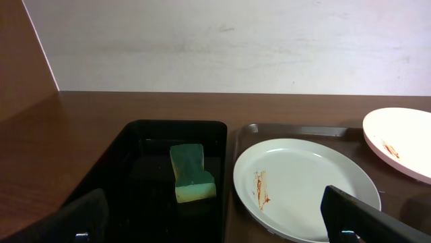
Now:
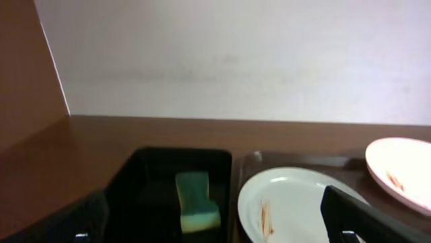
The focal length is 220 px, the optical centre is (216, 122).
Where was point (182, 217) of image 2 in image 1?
[177, 188]
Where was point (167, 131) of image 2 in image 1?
[160, 106]
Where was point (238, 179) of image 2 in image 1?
[234, 151]
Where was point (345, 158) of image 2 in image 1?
[342, 128]
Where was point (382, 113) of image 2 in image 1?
[380, 85]
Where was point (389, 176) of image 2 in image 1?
[385, 144]
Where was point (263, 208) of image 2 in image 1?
[259, 179]
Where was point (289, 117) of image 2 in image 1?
[286, 90]
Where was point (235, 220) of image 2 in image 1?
[231, 191]
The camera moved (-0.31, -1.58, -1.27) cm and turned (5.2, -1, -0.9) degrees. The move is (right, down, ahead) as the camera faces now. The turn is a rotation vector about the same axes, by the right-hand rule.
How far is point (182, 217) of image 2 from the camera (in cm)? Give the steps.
Same point in image 1: (177, 188)
Lens distortion: small
With the camera's turn undone = (177, 188) rotated by (-5.2, 1, 0.9) degrees = (179, 210)
Parallax in y = 210 − 217 = -7 px, too small to triangulate
Depth ≈ 28.9 cm
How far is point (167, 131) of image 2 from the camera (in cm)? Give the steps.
Same point in image 1: (160, 106)
Lens distortion: small
With the camera's turn undone = (160, 106) rotated by (-5.2, 1, 0.9) degrees = (164, 125)
Parallax in y = 125 − 131 = -6 px, too small to triangulate
Depth ≈ 58.5 cm
